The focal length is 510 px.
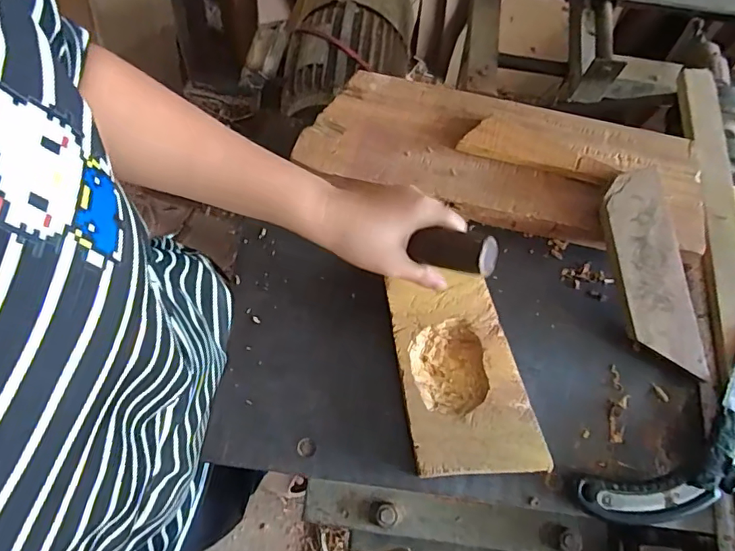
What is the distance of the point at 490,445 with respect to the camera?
0.475 m

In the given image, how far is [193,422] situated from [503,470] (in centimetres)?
28.3

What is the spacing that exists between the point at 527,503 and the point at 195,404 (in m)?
0.321

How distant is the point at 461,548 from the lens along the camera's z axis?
54.9 centimetres

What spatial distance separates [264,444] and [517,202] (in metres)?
0.358

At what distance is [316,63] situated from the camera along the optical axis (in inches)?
34.90

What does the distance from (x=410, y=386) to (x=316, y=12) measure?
768mm

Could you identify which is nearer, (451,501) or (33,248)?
(33,248)

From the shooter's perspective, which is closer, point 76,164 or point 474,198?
point 76,164

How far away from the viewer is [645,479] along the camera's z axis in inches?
18.99

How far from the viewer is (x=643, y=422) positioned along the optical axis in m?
0.509

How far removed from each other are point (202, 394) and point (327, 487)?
197 mm

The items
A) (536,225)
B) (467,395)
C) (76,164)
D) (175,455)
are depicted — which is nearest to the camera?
(76,164)

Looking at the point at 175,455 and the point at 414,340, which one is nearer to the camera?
the point at 175,455

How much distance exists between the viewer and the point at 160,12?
1097 millimetres

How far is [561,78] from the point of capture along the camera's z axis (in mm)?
872

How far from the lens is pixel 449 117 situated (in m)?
0.570

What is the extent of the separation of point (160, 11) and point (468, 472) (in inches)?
44.03

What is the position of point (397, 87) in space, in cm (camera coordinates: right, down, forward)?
(3.4, -21.7, 58.3)

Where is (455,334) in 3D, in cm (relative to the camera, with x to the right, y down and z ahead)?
(9.0, 6.0, 51.6)

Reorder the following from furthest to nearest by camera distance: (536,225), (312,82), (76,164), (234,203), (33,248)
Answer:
(312,82) > (536,225) > (234,203) > (76,164) > (33,248)

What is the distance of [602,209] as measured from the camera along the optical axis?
51.5cm

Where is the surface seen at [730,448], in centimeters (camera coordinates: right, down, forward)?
(33.9, 16.2, 47.3)
